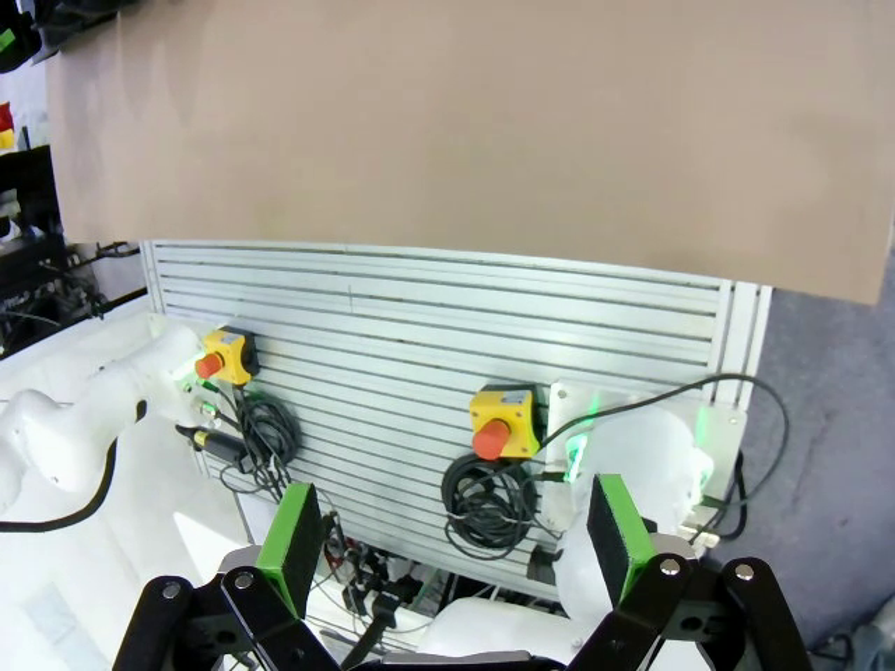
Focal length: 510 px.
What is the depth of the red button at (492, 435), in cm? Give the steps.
Real size ≈ 5.0 cm
Opposite edges: (481, 457), (500, 420)
Size in pixels = √((500 - 481)² + (457 - 420)²) = 42 px
Distance = focal length · real size / size in pixels = 510 · 5.0 / 42 = 60.7 cm
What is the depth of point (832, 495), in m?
1.192
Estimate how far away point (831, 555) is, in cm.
125.4
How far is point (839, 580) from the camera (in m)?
1.264
